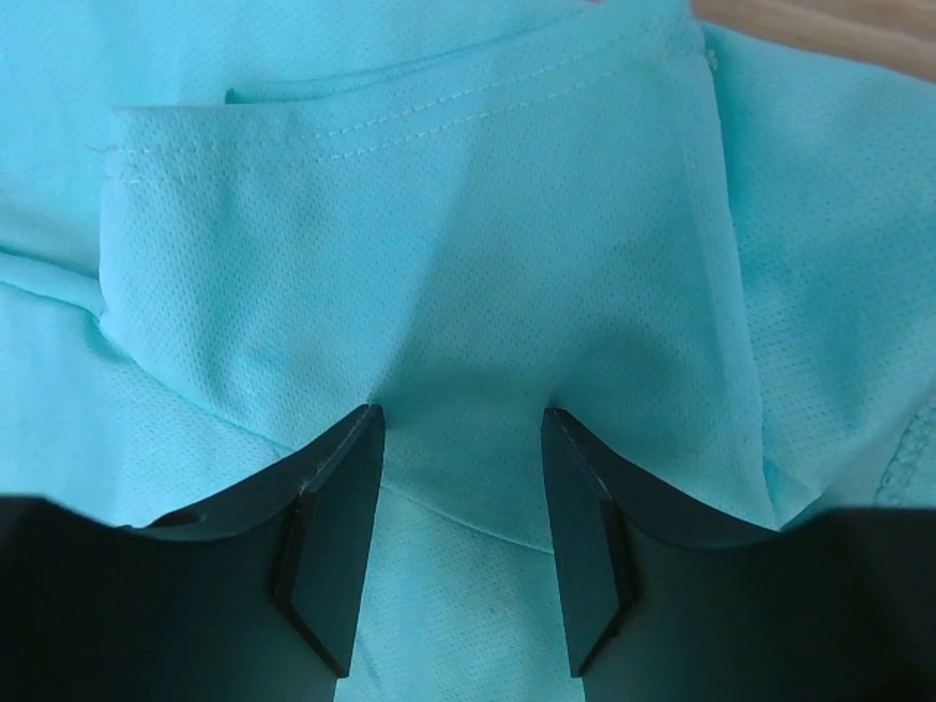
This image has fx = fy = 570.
How far is the cloth @ (x=632, y=218) displaced sideways from the gripper fingers?
(A) right: 4 centimeters
(B) left: 4 centimeters
Answer: A
Please tell me the depth of the cloth @ (x=632, y=218) as seen from the camera.
(A) 9 centimeters
(B) 6 centimeters
(C) 14 centimeters
Answer: C
